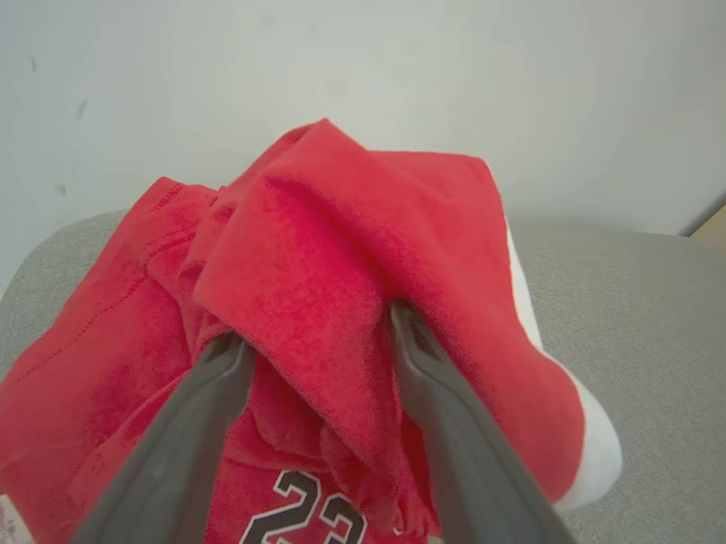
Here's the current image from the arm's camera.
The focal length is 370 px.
Prompt: From this vantage point, how far off is point [611, 44]?
(1) 29.7 centimetres
(2) 44.1 centimetres
Response: 2

Prompt: Estimate the camera's range to point [502, 162].
(1) 52.6 centimetres
(2) 86.5 centimetres
Response: 1

Prompt: In this picture, how far from the camera is point [29, 37]?
(1) 53.0 centimetres
(2) 28.3 centimetres
Response: 2

Prompt: What's the z-distance of point [405, 115] from the camera?
(1) 43.7 centimetres
(2) 79.2 centimetres
Response: 1

